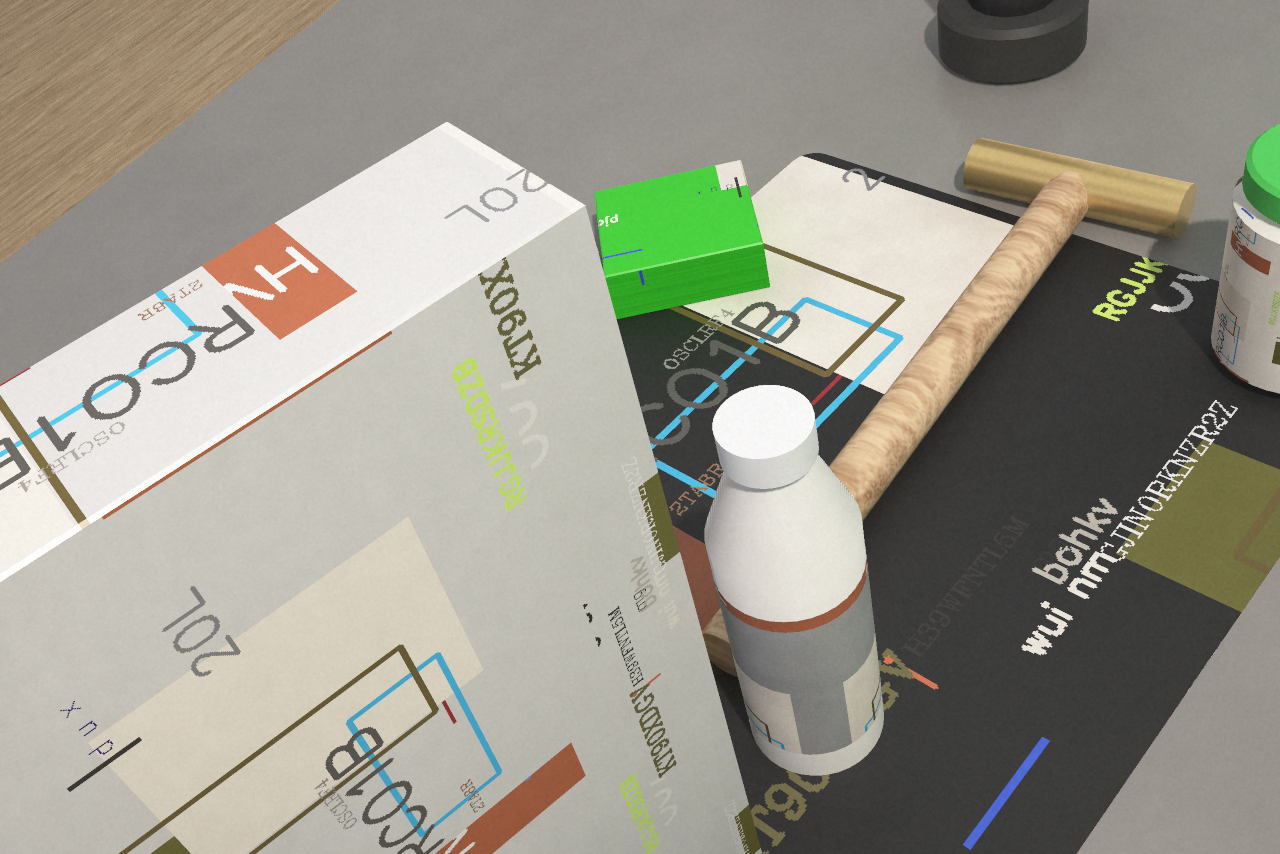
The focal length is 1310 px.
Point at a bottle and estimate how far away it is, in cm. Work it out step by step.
Location: (793, 586)
Edge pixels: (718, 598), (866, 562)
Span in pixels = √((866 - 718)² + (598 - 562)²) = 152 px
True span ≈ 4.8 cm
Depth = focal length · true span / span in pixels = 1310 · 4.8 / 152 = 41.4 cm
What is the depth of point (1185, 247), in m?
0.635
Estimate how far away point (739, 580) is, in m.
0.405
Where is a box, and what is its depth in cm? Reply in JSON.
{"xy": [680, 240], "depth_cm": 66.7}
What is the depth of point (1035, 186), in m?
0.661
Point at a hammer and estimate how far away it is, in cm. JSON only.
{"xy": [990, 302], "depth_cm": 60.0}
